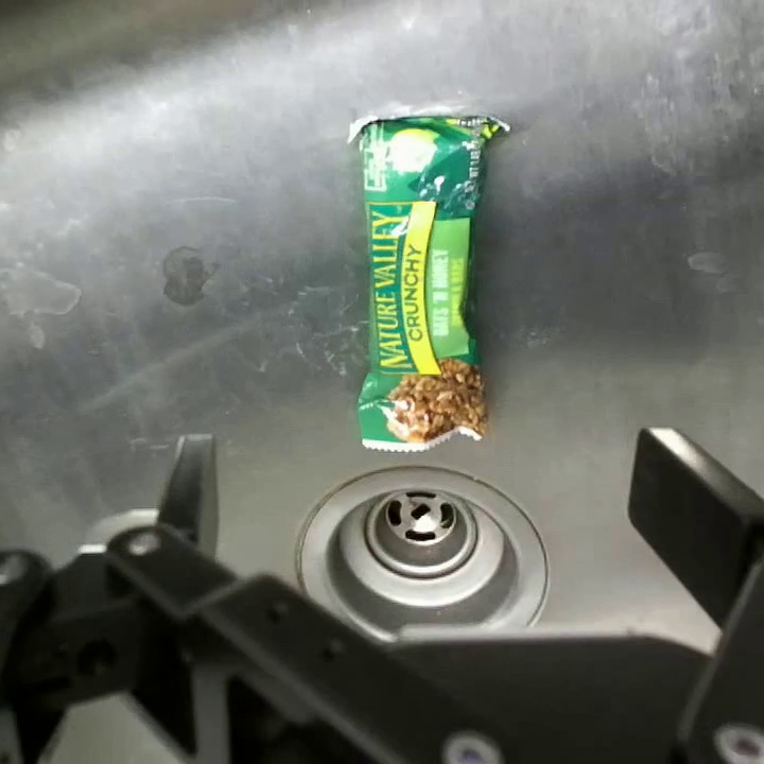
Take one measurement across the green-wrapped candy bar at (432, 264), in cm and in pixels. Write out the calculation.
True size ≈ 12.5 cm
Opposite edges: (431, 445), (434, 117)
Size in pixels = √((434 − 431)² + (445 − 117)²) = 328 px
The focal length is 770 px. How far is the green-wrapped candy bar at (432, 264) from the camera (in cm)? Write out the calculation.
Depth = focal length × true size / size in pixels = 770 × 12.5 / 328 = 29.3 cm
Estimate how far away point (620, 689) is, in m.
0.085
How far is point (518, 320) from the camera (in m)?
0.302
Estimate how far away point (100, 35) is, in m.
0.282
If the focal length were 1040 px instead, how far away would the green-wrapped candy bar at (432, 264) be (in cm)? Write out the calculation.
Depth = focal length × true size / size in pixels = 1040 × 12.5 / 328 = 39.6 cm
